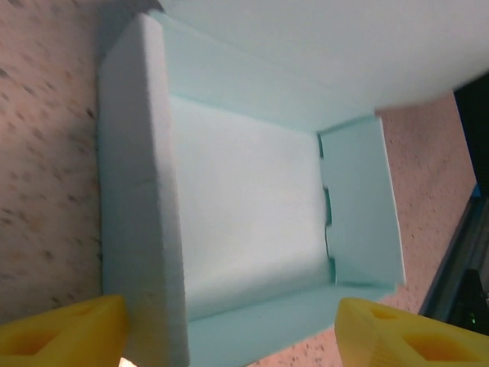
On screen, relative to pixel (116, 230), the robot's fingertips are lower.
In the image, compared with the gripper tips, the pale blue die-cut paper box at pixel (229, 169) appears higher.
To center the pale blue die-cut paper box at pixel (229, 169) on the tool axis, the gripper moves 0.1 cm left and 1.2 cm up.
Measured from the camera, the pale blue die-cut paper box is 15.9 cm away.
